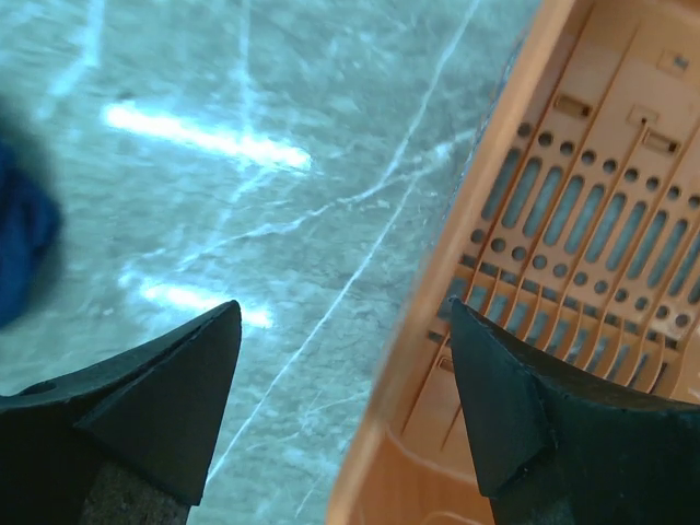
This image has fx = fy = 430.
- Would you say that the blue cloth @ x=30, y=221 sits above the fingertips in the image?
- yes
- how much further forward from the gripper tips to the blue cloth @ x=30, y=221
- 0.146 m
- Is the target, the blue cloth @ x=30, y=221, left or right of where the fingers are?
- left
